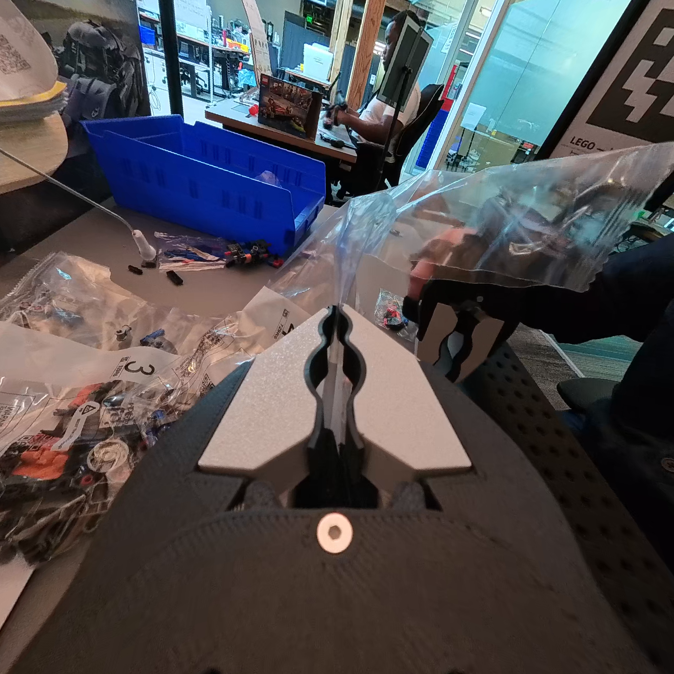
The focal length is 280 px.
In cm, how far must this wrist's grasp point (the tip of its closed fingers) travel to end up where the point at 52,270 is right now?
28.1

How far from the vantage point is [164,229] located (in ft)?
1.362

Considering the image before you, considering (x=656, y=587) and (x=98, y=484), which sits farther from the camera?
(x=656, y=587)

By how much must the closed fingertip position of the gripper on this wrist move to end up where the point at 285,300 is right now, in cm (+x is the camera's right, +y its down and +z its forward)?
(-5.6, -2.4, 15.7)

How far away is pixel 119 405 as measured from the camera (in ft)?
0.659

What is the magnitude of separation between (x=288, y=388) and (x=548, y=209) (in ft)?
0.591

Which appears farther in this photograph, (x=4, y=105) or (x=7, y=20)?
(x=7, y=20)

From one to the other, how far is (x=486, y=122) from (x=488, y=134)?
239 millimetres

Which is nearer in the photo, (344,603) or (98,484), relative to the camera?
(344,603)

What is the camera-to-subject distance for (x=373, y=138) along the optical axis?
1745mm

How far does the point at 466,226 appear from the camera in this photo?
20.0cm

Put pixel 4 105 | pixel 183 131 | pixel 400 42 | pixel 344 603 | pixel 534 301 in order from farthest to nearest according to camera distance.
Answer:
pixel 400 42
pixel 183 131
pixel 534 301
pixel 4 105
pixel 344 603

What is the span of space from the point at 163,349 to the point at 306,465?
0.240 meters

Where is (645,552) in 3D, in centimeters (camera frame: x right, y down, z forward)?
(23.9, 16.7, 21.9)

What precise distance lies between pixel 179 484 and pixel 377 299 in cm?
37.7

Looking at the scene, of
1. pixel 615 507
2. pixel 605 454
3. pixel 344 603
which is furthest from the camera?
pixel 605 454

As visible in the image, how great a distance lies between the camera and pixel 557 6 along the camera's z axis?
2688 millimetres

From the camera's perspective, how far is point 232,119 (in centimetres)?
136.2

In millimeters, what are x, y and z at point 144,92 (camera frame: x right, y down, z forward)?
(-336, -425, 492)

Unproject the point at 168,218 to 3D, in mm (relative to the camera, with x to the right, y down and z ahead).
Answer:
(-255, -180, 429)

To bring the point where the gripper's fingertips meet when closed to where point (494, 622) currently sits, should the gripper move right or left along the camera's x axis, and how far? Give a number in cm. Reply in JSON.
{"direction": "right", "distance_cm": 2.2}

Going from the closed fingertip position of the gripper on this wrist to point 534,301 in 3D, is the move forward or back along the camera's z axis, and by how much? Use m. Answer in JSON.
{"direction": "forward", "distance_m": 0.265}

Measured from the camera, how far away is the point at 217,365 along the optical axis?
25.9cm

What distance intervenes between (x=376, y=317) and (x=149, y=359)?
26.1 cm

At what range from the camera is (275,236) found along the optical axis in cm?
41.2

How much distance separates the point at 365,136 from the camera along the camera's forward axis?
1.744 m

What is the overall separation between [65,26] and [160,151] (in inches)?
5.91
